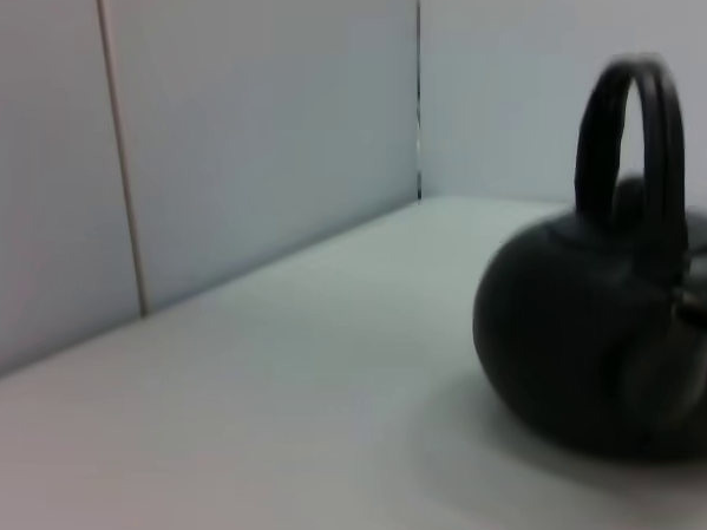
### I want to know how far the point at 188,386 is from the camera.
38.7 centimetres

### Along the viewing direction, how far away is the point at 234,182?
54.6 centimetres

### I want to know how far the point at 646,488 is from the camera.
28.6 centimetres

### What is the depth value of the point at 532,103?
71.0 centimetres

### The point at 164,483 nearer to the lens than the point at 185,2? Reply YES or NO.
YES

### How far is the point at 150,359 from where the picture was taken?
42.2 centimetres

